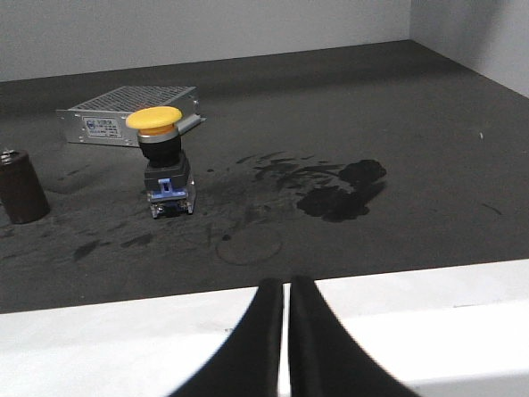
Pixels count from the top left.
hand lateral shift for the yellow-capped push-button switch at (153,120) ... 9 centimeters to the left
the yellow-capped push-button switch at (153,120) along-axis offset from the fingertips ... 20 centimeters
